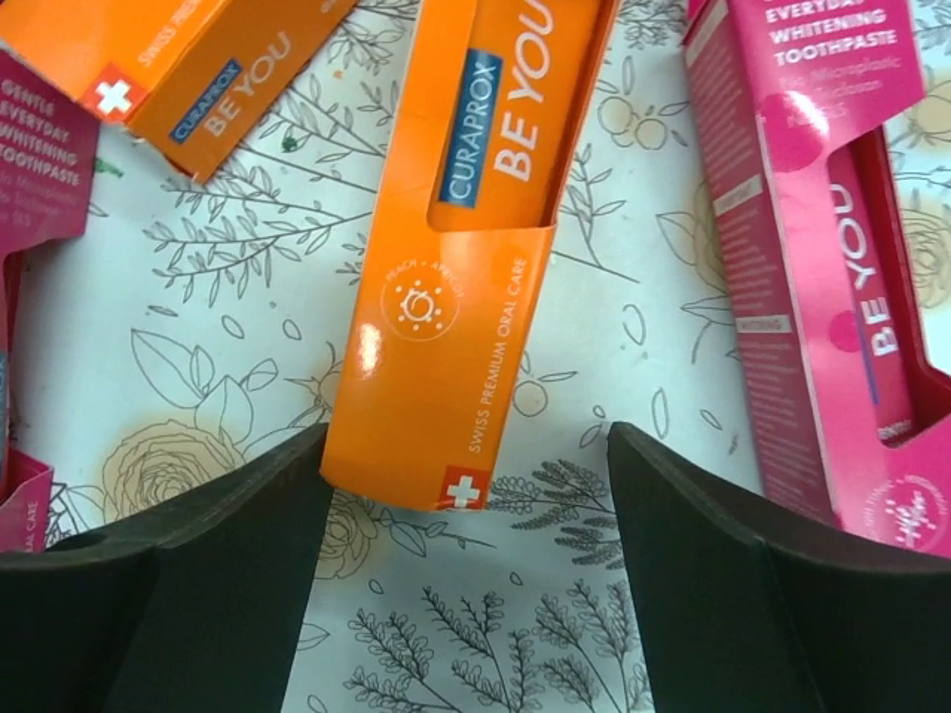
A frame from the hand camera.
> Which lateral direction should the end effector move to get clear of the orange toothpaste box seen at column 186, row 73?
Right
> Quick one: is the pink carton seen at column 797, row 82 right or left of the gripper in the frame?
Right
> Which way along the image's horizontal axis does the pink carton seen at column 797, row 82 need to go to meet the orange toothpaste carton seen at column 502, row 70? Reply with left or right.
Left
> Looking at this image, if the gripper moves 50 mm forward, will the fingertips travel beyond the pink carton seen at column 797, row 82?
Yes
